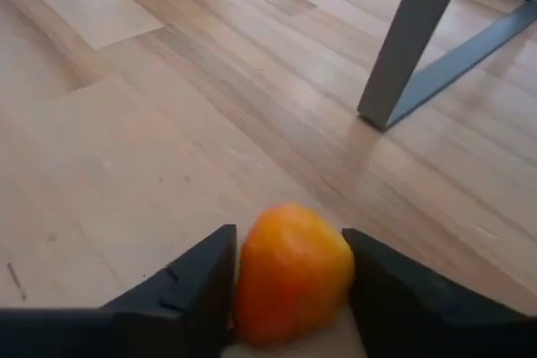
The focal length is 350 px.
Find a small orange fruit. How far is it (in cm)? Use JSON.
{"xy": [291, 269], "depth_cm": 8.4}
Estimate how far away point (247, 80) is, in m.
0.170
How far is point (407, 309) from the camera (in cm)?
6.7
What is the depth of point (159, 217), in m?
0.118
